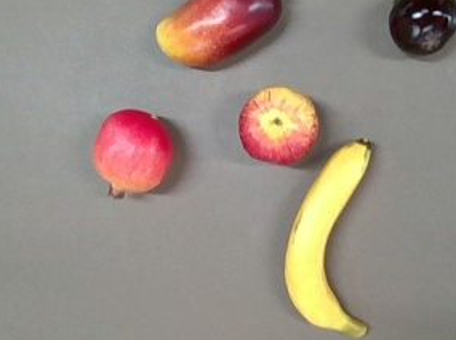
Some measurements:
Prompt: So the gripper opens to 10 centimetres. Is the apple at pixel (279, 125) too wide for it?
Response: no

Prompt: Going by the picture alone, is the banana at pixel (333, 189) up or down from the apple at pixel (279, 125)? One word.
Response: down

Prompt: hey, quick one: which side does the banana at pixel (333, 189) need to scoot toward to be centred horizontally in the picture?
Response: left

